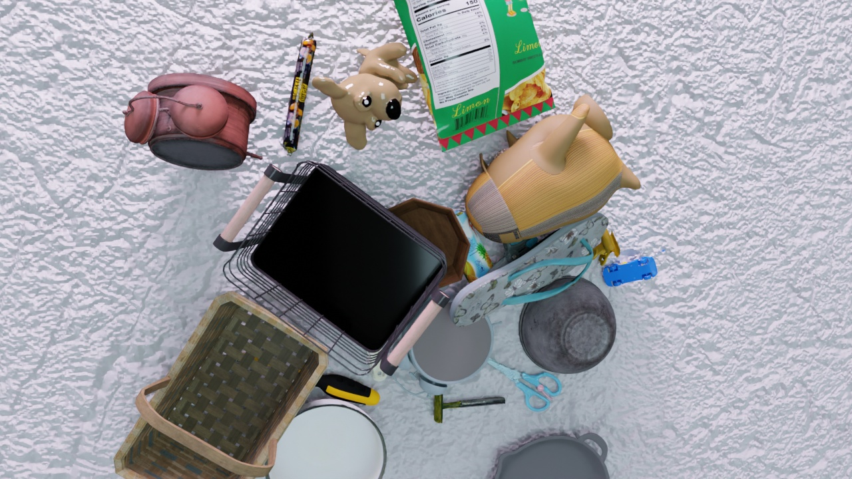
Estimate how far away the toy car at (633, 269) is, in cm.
90.1
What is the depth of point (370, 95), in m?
0.69
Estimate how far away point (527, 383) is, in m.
0.88
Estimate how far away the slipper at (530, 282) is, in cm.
81.0
